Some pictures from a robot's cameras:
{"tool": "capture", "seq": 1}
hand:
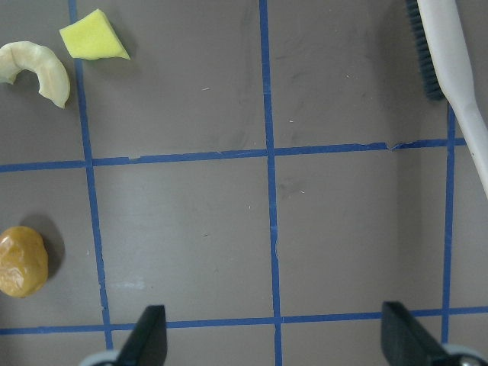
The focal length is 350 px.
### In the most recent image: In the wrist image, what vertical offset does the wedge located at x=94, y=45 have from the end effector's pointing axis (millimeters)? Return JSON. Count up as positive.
{"up_mm": 200}

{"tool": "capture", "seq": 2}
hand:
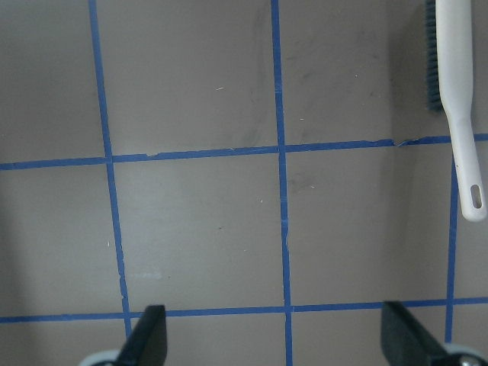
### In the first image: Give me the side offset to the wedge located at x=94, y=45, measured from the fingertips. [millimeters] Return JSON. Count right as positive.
{"right_mm": -202}

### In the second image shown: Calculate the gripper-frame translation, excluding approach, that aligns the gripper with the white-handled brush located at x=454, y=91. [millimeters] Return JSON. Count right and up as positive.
{"right_mm": 237, "up_mm": 140}

